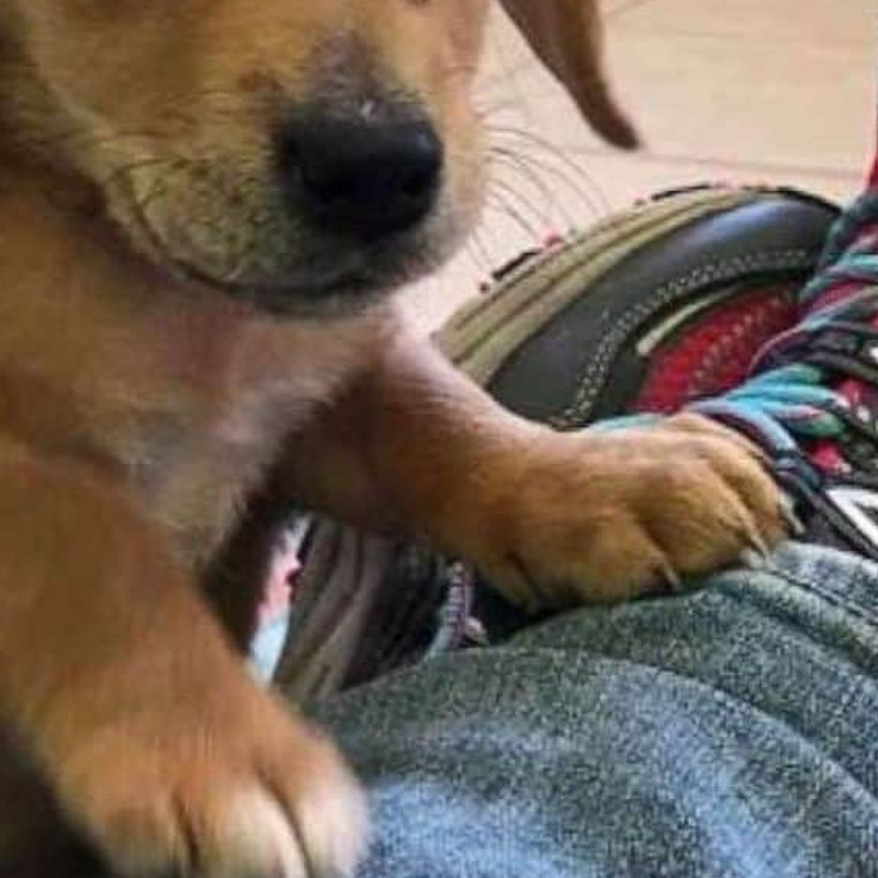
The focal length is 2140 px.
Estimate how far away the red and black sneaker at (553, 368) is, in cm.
40.5
